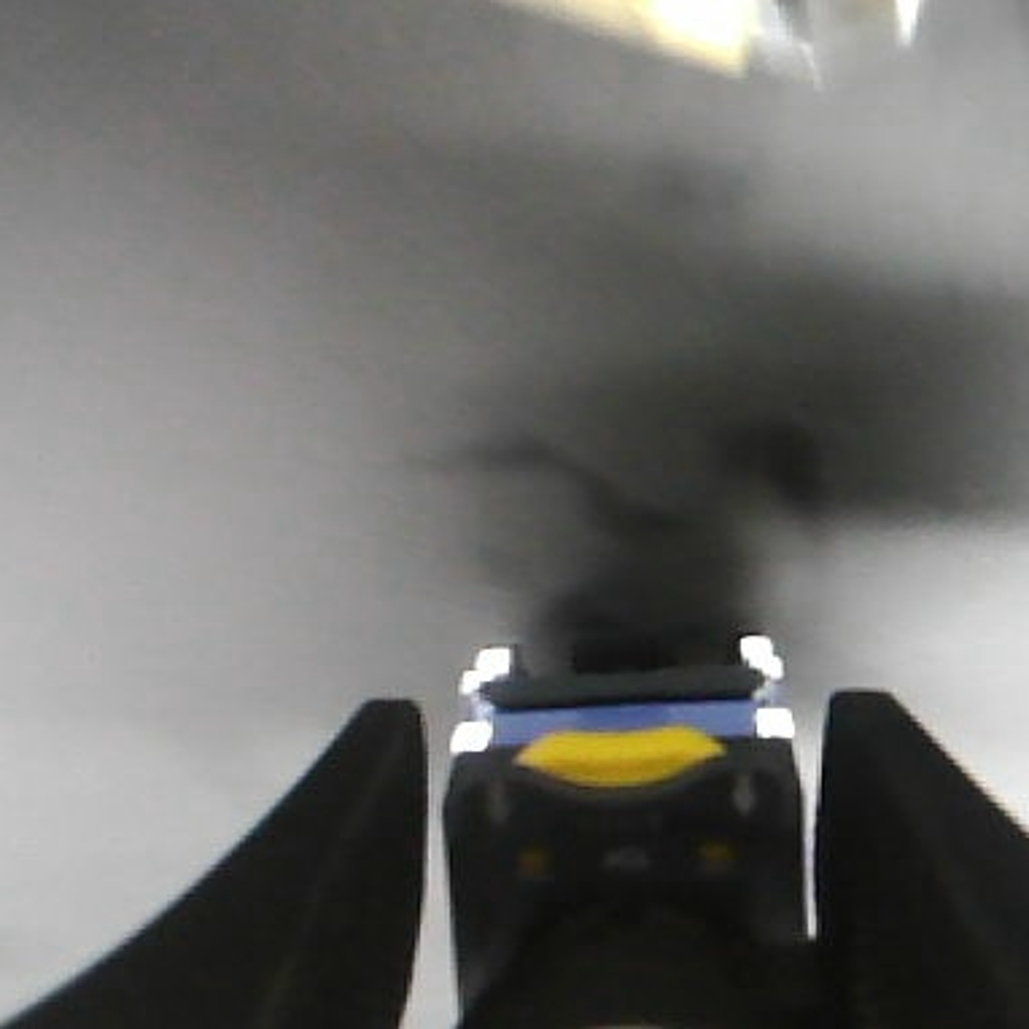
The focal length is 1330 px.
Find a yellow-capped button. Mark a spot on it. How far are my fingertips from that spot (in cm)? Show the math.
Where the fingertips would meet: at (631, 789), depth ≈ 12.0 cm
Yellow-capped button: at (623, 758), depth ≈ 10.8 cm
Ahead = object depth - fingertip depth = 10.8 - 12.0 = -1.2 cm
Right of the fingertips ≈ -0.1 cm
Down from the fingertips ≈ -0.6 cm
Distance = sqrt(ahead^2 + right^2 + down^2) = sqrt((-1.2)^2 + (-0.1)^2 + (-0.6)^2) = 1.3 cm
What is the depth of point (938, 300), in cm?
14.9
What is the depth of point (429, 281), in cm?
14.8
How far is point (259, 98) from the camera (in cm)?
14.4
